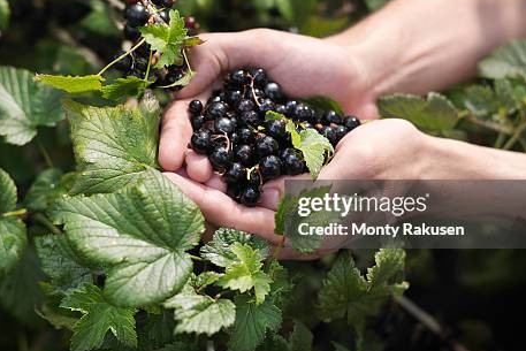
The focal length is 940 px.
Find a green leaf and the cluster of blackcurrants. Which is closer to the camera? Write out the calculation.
Green leaf: pixel (136, 237), depth ≈ 59.2 cm
Cluster of blackcurrants: pixel (256, 134), depth ≈ 65.5 cm
Depths: 59.2 < 65.5
Answer: green leaf
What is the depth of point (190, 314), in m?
0.575
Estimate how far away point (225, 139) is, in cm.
65.2
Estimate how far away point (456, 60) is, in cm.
86.7
